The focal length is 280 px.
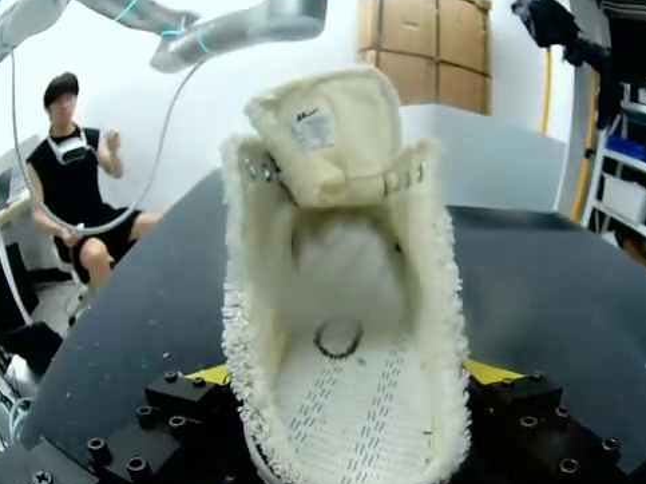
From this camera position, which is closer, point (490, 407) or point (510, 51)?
point (490, 407)

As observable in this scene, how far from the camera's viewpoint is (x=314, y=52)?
1.292 meters

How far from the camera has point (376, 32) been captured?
3.860ft

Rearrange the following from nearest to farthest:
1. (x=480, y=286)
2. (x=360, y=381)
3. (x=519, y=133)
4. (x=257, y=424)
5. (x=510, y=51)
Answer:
1. (x=257, y=424)
2. (x=360, y=381)
3. (x=480, y=286)
4. (x=519, y=133)
5. (x=510, y=51)

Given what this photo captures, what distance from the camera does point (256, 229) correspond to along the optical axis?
0.336ft

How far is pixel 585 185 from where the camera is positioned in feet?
4.063

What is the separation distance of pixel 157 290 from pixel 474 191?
0.414 m

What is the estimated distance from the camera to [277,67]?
1.310m

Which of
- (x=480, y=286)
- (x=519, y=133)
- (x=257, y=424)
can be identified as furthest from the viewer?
(x=519, y=133)

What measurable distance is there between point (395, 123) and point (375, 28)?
1502mm

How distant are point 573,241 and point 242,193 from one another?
41.9 cm

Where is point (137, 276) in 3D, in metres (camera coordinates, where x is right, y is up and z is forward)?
(-0.161, -0.025, 0.204)

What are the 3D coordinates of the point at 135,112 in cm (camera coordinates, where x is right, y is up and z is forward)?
(-114.2, 78.4, 129.5)

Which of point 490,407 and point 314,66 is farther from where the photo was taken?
point 314,66

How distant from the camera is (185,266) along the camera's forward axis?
219mm

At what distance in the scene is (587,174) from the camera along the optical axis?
1.195 metres

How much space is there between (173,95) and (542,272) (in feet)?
5.767

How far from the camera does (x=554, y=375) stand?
103 mm

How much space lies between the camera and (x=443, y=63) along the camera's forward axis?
1265 mm

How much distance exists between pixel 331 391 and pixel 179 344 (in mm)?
95

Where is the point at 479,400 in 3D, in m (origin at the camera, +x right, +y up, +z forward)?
(0.051, -0.052, 0.072)

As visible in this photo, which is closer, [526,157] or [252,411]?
[252,411]

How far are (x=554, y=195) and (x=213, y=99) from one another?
1.579 meters
